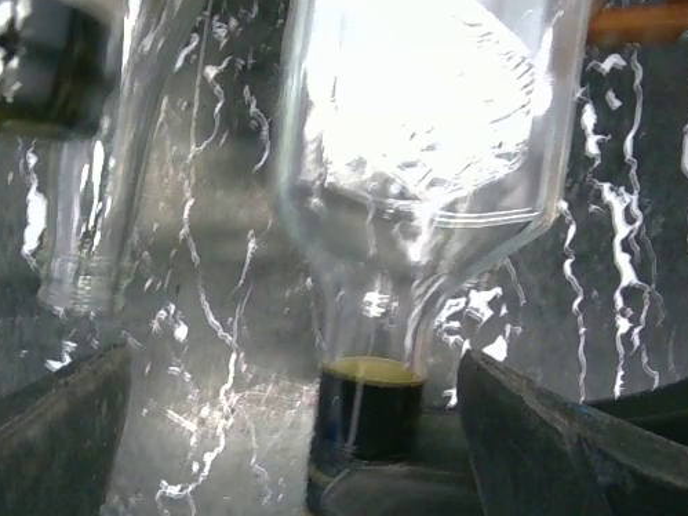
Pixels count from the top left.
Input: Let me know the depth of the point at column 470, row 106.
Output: 13.3 cm or so.
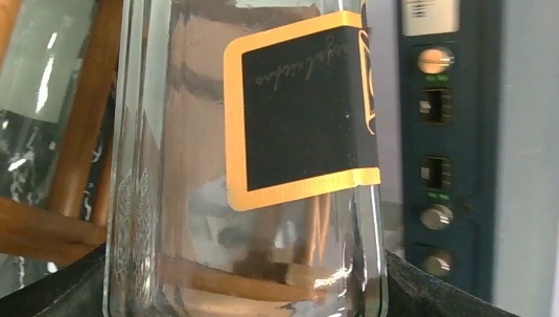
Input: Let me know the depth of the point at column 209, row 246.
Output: 9.6 cm or so.
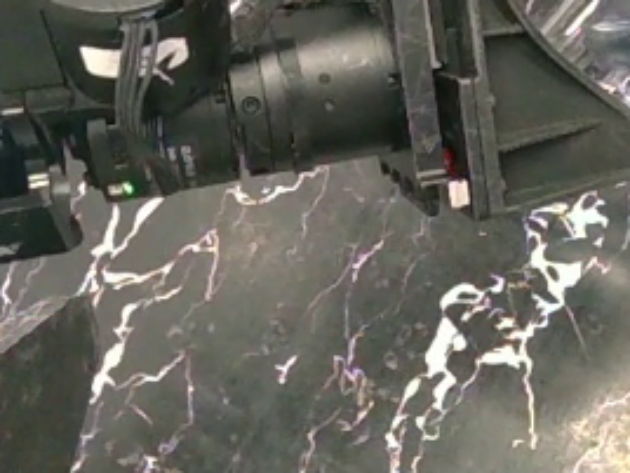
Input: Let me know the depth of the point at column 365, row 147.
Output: 33.9 cm or so.
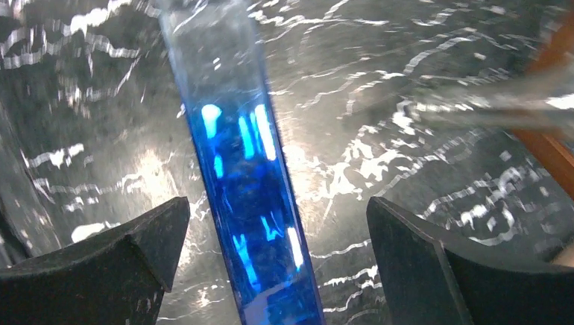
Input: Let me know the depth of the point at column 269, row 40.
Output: 27.9 cm or so.
